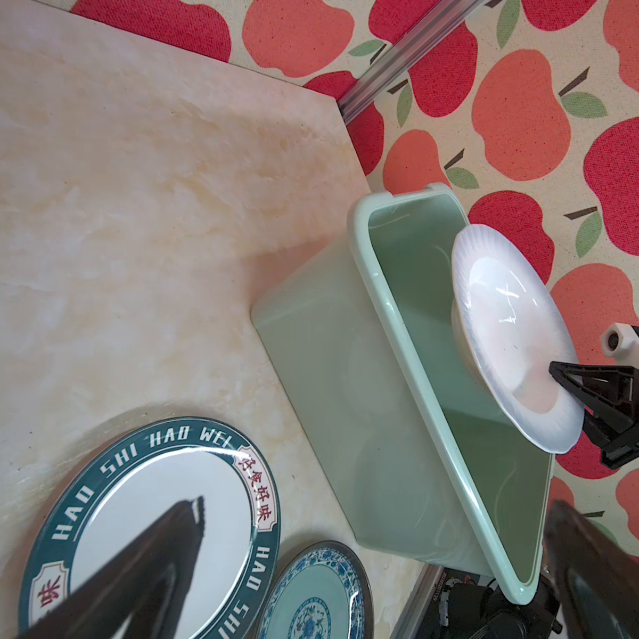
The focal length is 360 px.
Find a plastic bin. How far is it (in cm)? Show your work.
Location: (437, 475)
Edges: (347, 235), (467, 570)
Span in pixels = √((467 − 347)² + (570 − 235)²) = 356 px
Actual span ≈ 30.3 cm
Depth = focal length × actual span / span in pixels = 360 × 30.3 / 356 = 30.6 cm
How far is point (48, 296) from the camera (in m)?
0.271
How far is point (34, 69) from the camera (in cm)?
30.7
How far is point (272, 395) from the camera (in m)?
0.395
